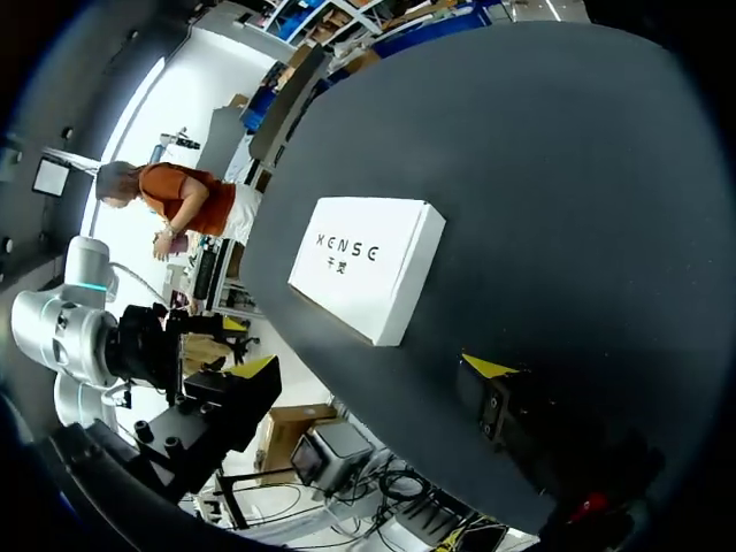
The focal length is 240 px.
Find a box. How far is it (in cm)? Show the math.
Location: (368, 265)
Endpoints: (341, 319), (386, 198)
Apparent size = sqrt((386 - 341)^2 + (319 - 198)^2) = 129 px
Actual size: about 13.5 cm
Distance = focal length * actual size / apparent size = 240 * 13.5 / 129 = 25.1 cm
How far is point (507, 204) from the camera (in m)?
0.191
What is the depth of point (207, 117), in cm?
213.9
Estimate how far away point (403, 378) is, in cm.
22.5
